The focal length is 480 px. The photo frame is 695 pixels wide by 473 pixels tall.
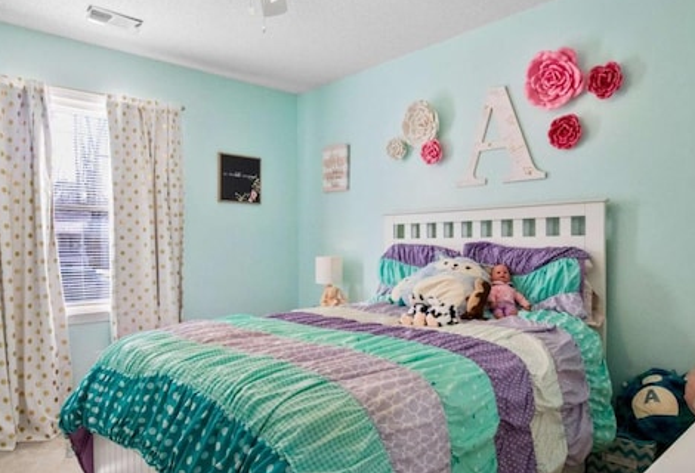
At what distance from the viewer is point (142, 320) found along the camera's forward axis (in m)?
3.41

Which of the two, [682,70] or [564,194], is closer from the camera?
[682,70]

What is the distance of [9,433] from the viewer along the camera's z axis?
2749mm

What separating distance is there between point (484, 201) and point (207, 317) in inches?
91.2

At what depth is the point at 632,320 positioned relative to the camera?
2.48 m

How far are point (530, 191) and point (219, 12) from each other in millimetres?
2140

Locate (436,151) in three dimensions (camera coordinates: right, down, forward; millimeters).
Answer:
(620, -585, 3333)

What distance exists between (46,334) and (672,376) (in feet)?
11.5

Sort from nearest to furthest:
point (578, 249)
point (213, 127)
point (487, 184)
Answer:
point (578, 249) → point (487, 184) → point (213, 127)

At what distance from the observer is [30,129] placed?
9.84ft

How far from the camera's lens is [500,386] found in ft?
5.40

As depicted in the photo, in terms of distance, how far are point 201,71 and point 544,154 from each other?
265 cm

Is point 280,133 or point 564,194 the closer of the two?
point 564,194

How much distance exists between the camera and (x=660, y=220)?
239 centimetres

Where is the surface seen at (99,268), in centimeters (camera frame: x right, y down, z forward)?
(-175, 23, 336)

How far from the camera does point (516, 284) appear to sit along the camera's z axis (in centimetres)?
265

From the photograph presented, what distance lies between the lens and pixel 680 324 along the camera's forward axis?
7.63 ft

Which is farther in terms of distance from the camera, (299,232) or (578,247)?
(299,232)

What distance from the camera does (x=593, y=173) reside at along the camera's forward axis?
2642 mm

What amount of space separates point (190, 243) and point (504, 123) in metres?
2.45

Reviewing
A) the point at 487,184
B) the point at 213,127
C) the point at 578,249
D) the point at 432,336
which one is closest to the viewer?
the point at 432,336

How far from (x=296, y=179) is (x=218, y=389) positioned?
3211 mm

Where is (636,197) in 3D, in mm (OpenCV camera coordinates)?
(1489, -199, 2477)
